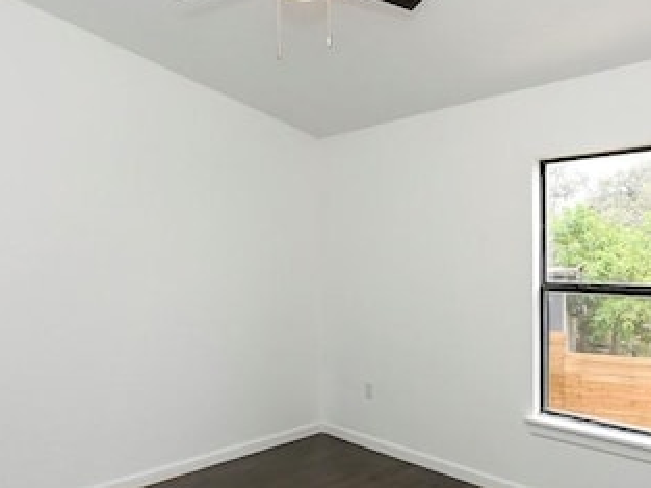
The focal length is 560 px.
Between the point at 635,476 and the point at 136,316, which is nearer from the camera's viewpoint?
the point at 635,476

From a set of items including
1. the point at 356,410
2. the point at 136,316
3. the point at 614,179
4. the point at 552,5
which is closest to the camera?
the point at 552,5

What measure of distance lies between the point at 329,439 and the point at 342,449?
0.25 meters

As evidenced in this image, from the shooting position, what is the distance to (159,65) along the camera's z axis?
374cm

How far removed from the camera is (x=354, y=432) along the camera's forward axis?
14.3 feet

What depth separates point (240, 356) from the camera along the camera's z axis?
412cm

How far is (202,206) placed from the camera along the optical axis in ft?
13.0

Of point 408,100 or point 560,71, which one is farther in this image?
point 408,100

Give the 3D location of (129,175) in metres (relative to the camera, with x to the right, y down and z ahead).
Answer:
(-1.23, -0.43, 3.60)

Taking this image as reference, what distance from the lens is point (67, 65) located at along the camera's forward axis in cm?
336

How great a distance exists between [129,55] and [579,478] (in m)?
3.68

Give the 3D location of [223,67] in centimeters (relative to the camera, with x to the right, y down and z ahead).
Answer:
(-65, -114, 366)

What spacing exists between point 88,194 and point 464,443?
2.83 metres

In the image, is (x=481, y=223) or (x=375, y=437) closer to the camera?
(x=481, y=223)

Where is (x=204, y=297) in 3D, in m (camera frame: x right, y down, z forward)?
(-0.83, 0.38, 3.94)

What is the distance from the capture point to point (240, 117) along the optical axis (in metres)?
4.16

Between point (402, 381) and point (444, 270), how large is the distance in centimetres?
88

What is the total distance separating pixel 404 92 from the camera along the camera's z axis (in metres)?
3.61

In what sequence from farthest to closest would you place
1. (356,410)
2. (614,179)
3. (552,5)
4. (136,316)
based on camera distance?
(356,410), (136,316), (614,179), (552,5)

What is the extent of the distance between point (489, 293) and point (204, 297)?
76.0 inches

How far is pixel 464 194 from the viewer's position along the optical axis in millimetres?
3629

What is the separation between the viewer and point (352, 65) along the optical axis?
11.1 ft

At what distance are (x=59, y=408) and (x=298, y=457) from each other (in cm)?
166
